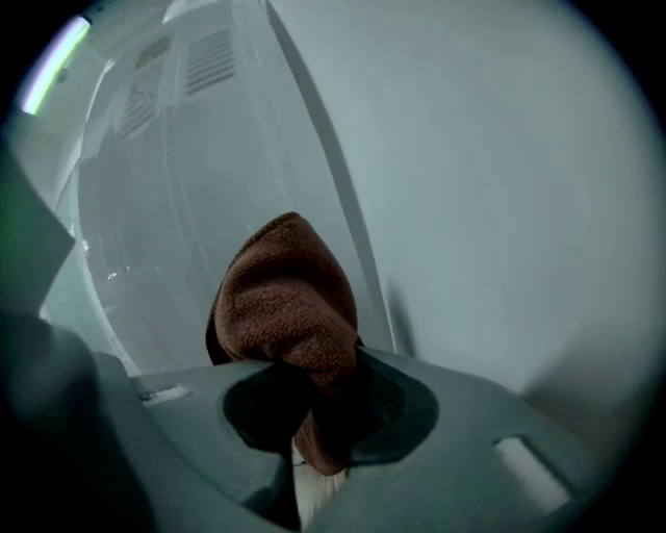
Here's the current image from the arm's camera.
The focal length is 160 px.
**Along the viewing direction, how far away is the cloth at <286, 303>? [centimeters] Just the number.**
7.6

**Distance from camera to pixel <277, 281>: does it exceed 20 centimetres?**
no

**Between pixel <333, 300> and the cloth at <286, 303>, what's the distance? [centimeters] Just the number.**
3.1

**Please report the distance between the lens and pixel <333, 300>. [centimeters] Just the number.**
9.6

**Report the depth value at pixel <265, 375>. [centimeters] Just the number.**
6.4

